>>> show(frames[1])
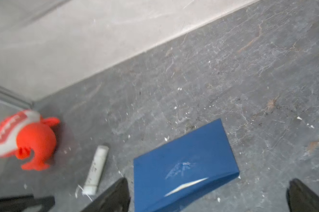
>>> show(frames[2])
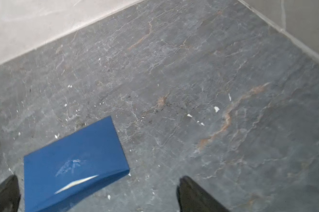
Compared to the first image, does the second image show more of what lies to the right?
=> Yes
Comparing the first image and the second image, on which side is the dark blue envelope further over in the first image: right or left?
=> Right
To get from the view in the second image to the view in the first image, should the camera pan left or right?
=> Left
